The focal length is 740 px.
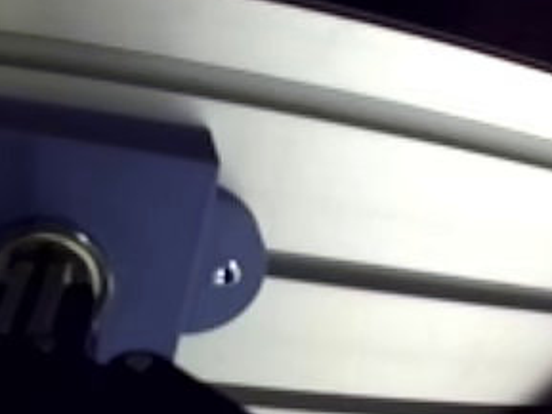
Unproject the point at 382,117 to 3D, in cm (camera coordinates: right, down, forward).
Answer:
(3.1, -2.5, 20.7)

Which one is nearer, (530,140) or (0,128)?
(0,128)

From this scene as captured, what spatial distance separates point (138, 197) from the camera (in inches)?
6.80

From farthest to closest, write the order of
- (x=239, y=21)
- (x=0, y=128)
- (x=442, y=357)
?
1. (x=442, y=357)
2. (x=239, y=21)
3. (x=0, y=128)

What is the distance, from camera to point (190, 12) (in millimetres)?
180

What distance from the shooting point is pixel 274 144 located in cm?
20.0

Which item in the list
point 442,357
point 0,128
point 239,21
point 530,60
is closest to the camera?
point 0,128

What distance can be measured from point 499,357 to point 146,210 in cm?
14.3

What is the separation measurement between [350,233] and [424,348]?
54mm

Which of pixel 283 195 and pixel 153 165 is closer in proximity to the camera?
pixel 153 165

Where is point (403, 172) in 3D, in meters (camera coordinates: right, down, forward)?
(0.037, -0.010, 0.211)

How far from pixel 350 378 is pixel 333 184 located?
0.07 meters

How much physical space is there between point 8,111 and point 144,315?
63 mm

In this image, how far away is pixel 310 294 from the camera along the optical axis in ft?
0.73

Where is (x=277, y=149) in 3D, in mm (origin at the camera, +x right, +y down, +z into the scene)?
(1, -16, 201)

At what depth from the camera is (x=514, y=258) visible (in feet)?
0.76

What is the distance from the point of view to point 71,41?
177 millimetres

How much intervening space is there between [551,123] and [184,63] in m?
0.11

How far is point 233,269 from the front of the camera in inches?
8.02

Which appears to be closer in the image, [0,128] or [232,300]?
[0,128]

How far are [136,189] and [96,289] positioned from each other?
26 millimetres

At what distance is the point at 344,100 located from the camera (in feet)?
0.67

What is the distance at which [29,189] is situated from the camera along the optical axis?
0.17m
